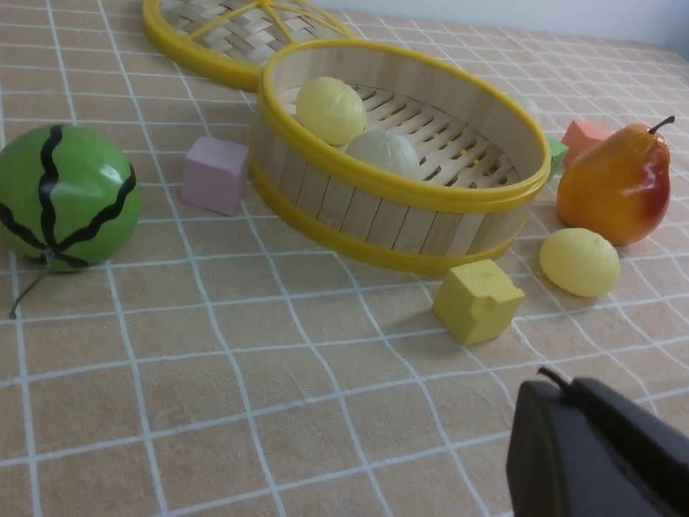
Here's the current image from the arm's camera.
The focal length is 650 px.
So how far away from us is the basket @ [405, 188] in this picture? In millimetres, please.

395 mm

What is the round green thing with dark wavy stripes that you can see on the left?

A toy watermelon

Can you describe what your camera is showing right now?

A round basket with a yellow rim holds two egg-like objects on a tiled surface, with its lid behind it and toy fruit and small coloured blocks around it.

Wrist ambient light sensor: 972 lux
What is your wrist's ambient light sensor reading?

My wrist's ambient light sensor reads 972 lux.

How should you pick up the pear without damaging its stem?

Grip its body gently, not the stem

